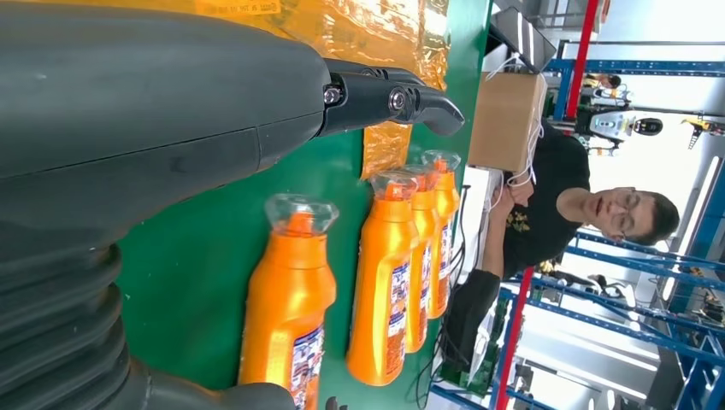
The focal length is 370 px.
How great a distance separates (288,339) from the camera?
12.71 inches

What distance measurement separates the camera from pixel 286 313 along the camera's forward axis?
0.32 m

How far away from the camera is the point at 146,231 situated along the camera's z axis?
244mm
